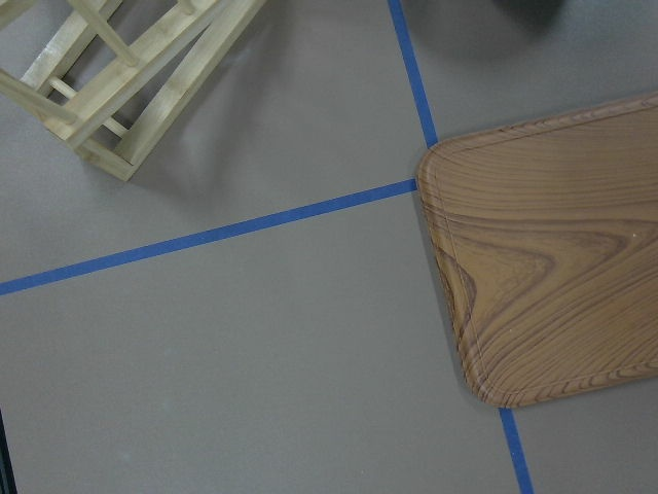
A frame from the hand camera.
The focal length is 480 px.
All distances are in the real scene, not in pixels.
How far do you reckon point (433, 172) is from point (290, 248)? approx 13.1 cm
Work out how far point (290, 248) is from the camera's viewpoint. That's 39.4 cm.
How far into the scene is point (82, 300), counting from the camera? Depth: 39.7 cm.
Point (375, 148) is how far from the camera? Roughly 39.7 cm from the viewpoint.
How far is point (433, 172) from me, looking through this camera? It's about 38.3 cm away.
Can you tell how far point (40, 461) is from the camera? Around 38.7 cm.
